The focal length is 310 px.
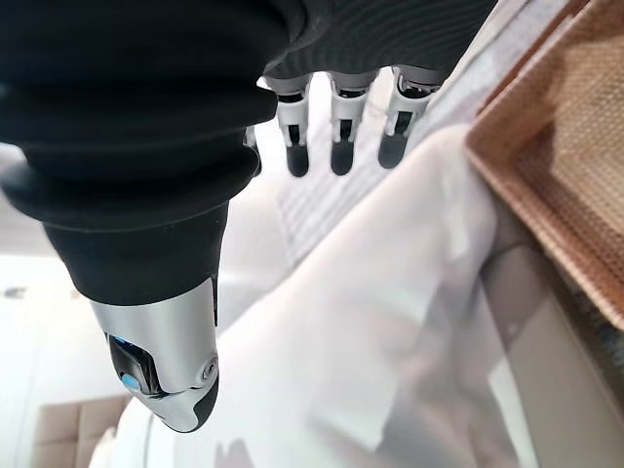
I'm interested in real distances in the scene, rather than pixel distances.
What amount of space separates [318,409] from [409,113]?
264mm

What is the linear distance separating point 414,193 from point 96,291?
1.220 feet

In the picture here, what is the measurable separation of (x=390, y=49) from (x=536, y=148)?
1.404ft

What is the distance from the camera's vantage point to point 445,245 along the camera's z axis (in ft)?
1.127

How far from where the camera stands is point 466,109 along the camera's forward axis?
0.618m

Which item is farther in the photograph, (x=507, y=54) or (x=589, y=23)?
(x=507, y=54)

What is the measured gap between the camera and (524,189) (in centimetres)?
37.1

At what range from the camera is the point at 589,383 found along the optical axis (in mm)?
266

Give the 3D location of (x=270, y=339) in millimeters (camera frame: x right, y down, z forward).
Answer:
(-35, 113, 376)

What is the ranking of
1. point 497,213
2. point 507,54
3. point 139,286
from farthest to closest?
point 507,54 > point 497,213 > point 139,286

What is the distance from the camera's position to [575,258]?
29.2cm

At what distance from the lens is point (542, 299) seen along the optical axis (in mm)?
306

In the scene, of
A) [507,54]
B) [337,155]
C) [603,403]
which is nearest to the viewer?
[337,155]

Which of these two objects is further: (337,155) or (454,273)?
(454,273)

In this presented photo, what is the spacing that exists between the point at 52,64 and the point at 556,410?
0.389 metres

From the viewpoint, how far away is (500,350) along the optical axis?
30.8cm

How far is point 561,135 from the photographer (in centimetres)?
38.2

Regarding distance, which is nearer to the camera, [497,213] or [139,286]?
[139,286]

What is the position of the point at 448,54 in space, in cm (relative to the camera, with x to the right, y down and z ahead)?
(4.5, -5.9, 9.3)

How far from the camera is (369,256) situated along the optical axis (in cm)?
35.0

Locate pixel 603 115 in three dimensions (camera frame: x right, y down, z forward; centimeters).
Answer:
(35.5, -15.5, 35.2)

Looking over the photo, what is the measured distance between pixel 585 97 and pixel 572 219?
0.154 metres

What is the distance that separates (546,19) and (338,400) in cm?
68.5
